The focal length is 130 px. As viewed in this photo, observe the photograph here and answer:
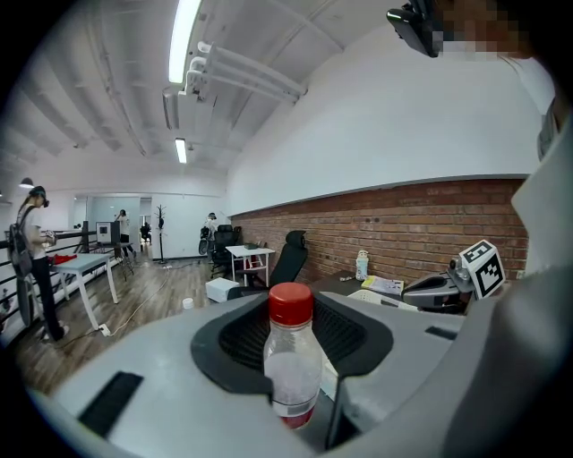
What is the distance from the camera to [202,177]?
4.04m

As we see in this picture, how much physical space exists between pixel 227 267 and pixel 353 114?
3.28 metres

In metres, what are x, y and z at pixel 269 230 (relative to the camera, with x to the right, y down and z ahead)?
(-0.296, 0.036, 2.244)

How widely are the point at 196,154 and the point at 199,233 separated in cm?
249.8

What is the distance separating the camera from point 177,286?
205.2cm

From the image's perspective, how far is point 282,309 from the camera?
0.09 meters

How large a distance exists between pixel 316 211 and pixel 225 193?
417.3 centimetres

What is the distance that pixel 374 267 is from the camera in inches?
36.34

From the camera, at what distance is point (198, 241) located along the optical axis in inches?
157.17

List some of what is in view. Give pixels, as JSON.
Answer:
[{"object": "bottle", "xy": [293, 362]}]

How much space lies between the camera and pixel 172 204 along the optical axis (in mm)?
3475

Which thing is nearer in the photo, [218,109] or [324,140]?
[324,140]

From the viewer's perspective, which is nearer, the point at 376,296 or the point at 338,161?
the point at 376,296

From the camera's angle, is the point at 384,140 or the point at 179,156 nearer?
the point at 384,140

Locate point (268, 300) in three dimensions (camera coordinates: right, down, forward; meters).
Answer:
(-0.014, 0.053, 0.091)

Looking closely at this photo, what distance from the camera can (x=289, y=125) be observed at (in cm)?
155.2

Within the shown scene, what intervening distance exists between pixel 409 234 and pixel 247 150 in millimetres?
3301

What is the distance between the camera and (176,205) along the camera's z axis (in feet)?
11.70
